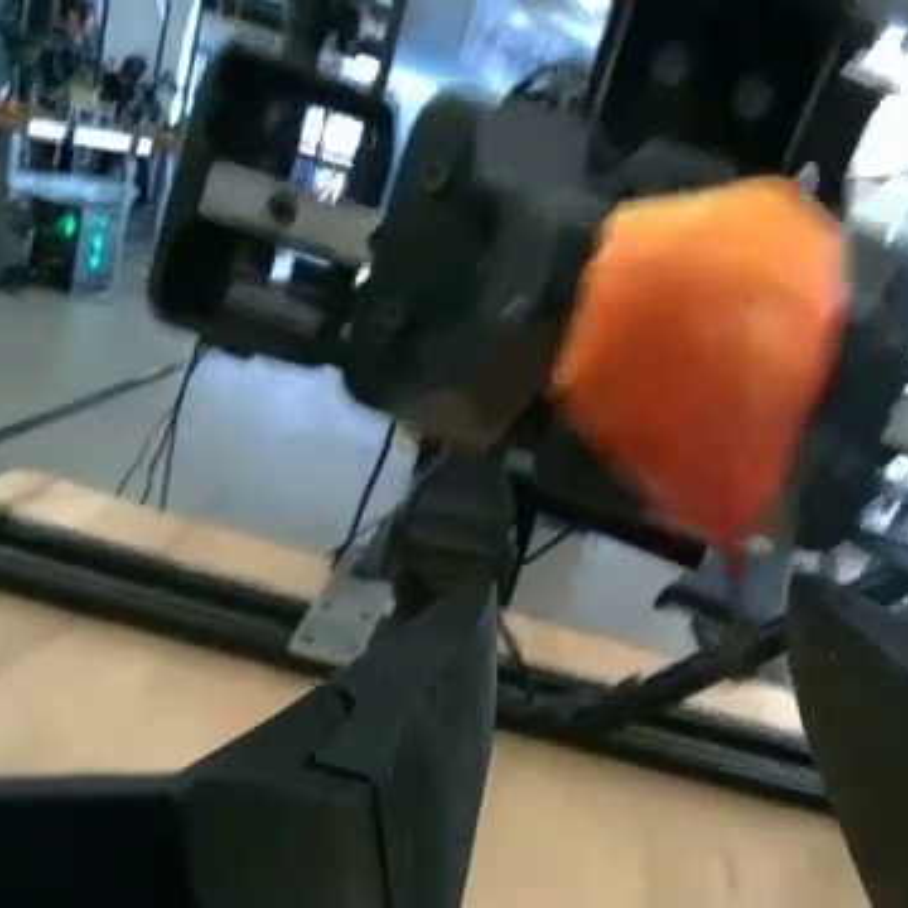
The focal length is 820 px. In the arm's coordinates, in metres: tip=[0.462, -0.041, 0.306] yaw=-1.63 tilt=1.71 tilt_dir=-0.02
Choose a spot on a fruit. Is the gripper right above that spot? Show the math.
Fruit: at (710, 354)
Spot straight below the gripper: below the image
Offset right in the image ≈ -0.006 m
Offset up in the image ≈ -0.026 m (measured in the arm's xy plane; from this camera angle, the point appears above the landing spot)
Image right, in the arm's axes = (cos(yaw), sin(yaw)) = (cos(-1.63), sin(-1.63)) = (-0.059, -0.998)
Image up, in the arm's axes = (-sin(yaw), cos(yaw)) = (0.998, -0.059)
Move = offset right · image right + offset up · image up = -0.006 · (-0.059, -0.998) + (-0.026) · (0.998, -0.059) = (-0.026, 0.008) m
Target = tip + move = (0.462, -0.041) + (-0.026, 0.008) = (0.436, -0.033) m
Length of the move = √((-0.026)² + 0.008²) = 0.027 m
Lined up (within 0.02 m)? 0.027 ≥ 0.02, so no
